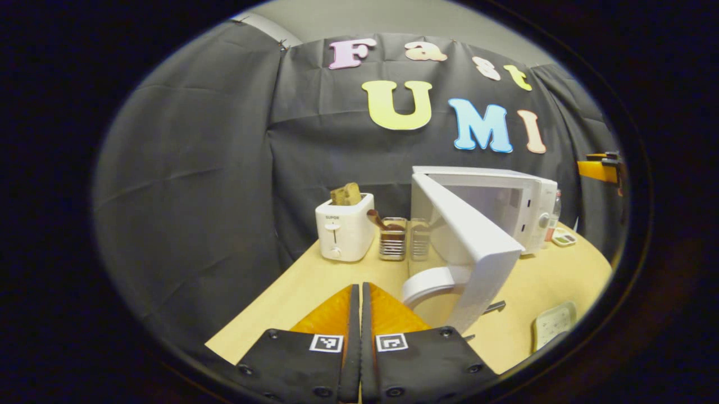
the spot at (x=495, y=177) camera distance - 363 mm
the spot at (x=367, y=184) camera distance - 860 mm
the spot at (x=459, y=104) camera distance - 678 mm
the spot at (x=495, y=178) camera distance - 364 mm
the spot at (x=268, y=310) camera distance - 286 mm
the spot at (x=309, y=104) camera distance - 758 mm
